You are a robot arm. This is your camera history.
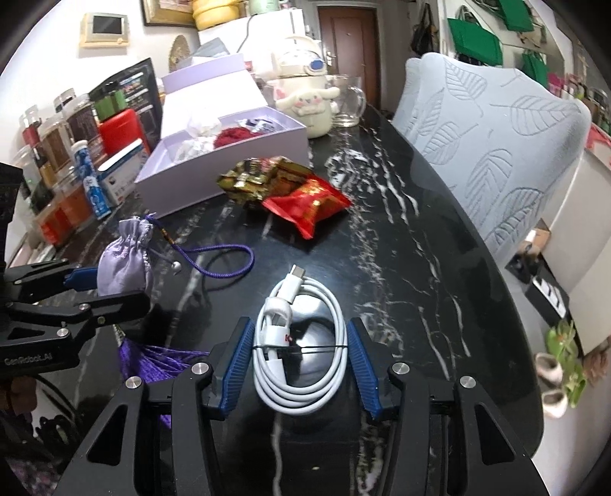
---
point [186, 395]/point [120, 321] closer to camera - point [186, 395]
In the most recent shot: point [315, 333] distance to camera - 143 millimetres
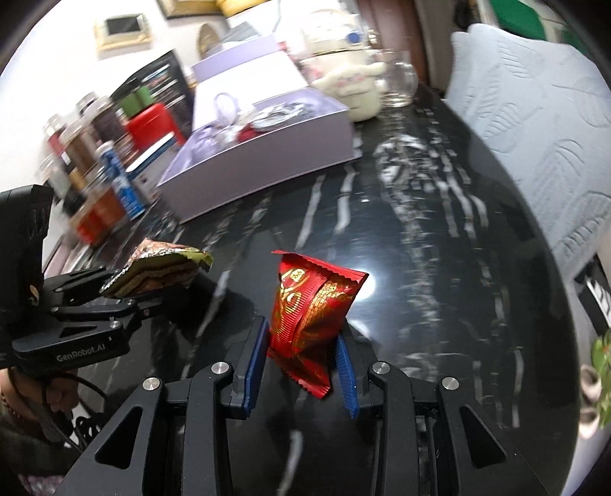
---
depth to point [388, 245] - 157 millimetres
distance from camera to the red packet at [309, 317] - 95 millimetres
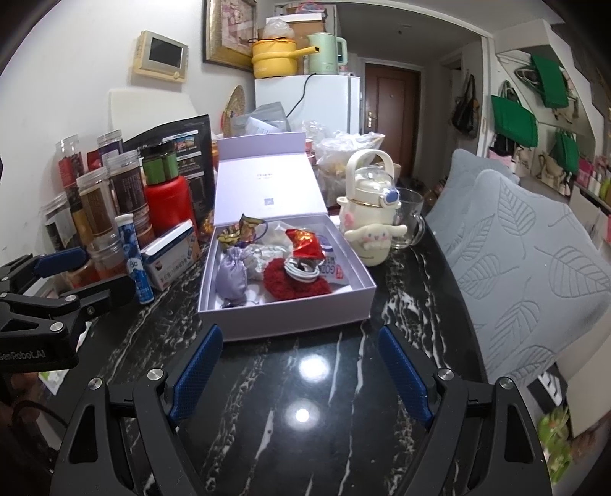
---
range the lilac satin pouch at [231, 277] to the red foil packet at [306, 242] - 116 millimetres
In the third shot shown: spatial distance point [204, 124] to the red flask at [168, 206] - 220 millimetres
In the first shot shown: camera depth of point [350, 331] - 112 millimetres
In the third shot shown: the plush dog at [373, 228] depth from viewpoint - 340 millimetres
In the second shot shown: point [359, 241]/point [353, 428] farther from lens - point [359, 241]
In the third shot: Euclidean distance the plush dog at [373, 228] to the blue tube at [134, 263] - 376 millimetres
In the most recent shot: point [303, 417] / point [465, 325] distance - 272 millimetres
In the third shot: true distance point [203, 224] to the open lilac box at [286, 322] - 349 millimetres
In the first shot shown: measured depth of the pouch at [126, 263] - 121 millimetres
